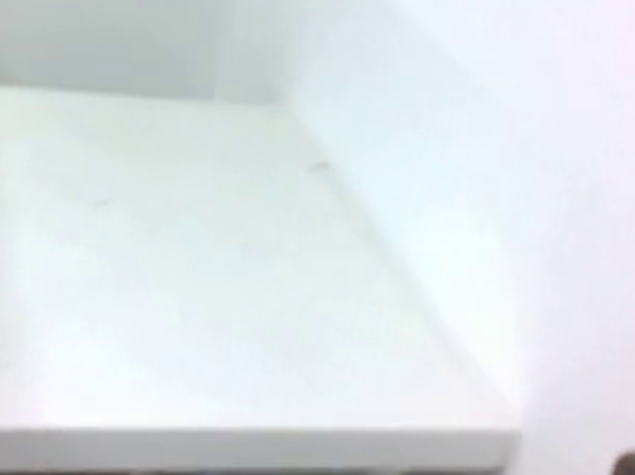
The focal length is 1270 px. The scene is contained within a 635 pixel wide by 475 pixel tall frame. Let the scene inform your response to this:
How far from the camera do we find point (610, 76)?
65.3 cm

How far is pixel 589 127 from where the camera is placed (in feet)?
2.196

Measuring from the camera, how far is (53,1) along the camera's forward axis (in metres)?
1.082

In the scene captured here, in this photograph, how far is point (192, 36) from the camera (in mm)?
1148

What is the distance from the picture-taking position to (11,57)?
109.4 cm

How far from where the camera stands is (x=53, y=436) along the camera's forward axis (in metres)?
0.613

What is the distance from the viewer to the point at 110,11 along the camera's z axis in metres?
1.106

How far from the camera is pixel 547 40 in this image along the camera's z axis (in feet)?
2.304

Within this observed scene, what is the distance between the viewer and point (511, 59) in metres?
0.732
